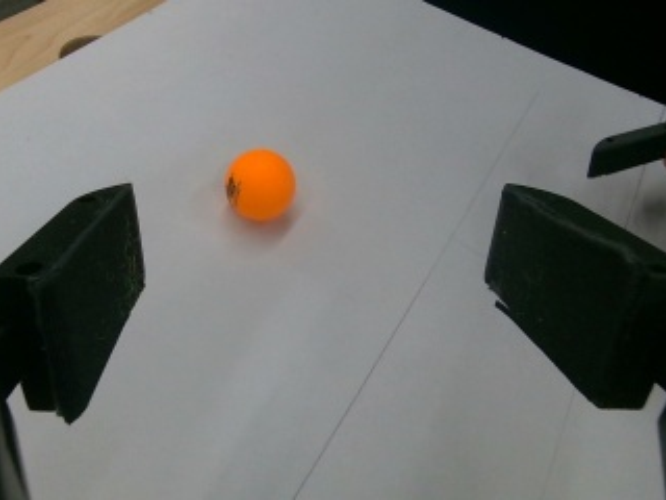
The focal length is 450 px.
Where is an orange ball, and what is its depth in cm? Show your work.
Position in the image: (261, 182)
Edge pixels: (229, 169), (290, 200)
Span in the image = √((290 − 229)² + (200 − 169)²) = 68 px
Real span ≈ 3.7 cm
Distance = focal length × real span / span in the image = 450 × 3.7 / 68 = 24.5 cm
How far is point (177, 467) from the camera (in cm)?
19.2
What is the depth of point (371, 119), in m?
0.332
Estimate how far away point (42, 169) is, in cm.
27.0
